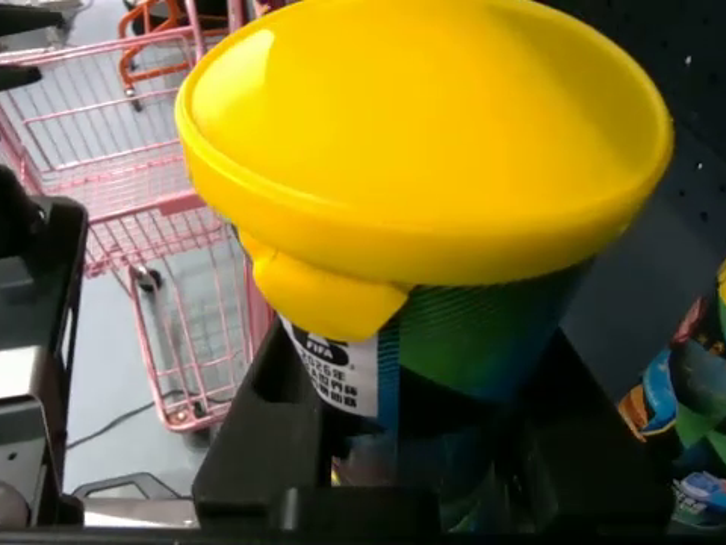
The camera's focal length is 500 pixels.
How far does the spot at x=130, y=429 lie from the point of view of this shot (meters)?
1.244 meters or so.
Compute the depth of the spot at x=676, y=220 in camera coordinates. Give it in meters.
Looks like 0.349 meters.
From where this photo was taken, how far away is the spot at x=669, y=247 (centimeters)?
33.2 centimeters.
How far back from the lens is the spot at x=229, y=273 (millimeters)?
Approximately 1472 millimeters.
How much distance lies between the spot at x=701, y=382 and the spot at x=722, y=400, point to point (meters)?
It's about 0.008 meters.
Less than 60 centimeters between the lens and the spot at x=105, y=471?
no
